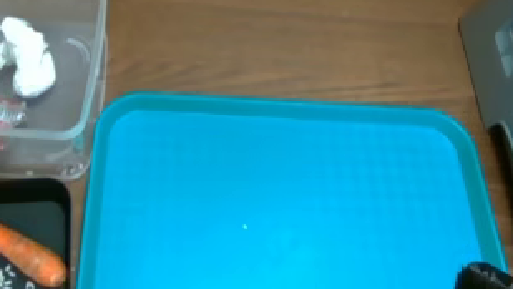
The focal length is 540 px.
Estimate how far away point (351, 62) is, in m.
0.646
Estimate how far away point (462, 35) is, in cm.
67.9
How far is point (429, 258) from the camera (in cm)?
53.6
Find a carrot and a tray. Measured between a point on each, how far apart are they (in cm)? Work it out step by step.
Carrot: at (27, 254), depth ≈ 48.1 cm
Tray: at (289, 218), depth ≈ 54.1 cm
Gap in the image plane ≈ 24.5 cm
Depth gap = 54.1 − 48.1 = 6.0 cm
Total distance = √(gap in the image plane² + depth gap²) = √(24.5² + 6.0²) = 25.2 cm
